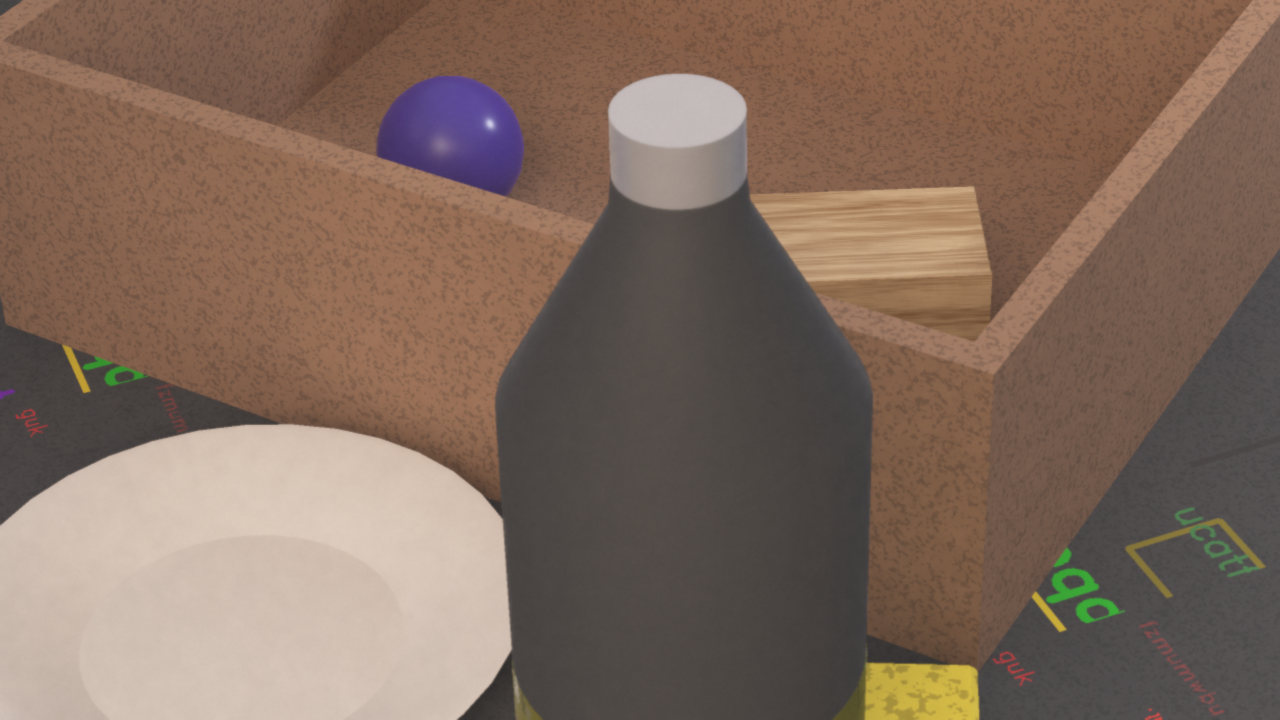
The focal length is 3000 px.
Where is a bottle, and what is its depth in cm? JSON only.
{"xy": [685, 451], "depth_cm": 66.1}
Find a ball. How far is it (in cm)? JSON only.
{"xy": [454, 133], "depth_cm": 112.9}
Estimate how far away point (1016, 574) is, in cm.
96.6
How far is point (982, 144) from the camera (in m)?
1.20
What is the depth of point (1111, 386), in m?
1.00
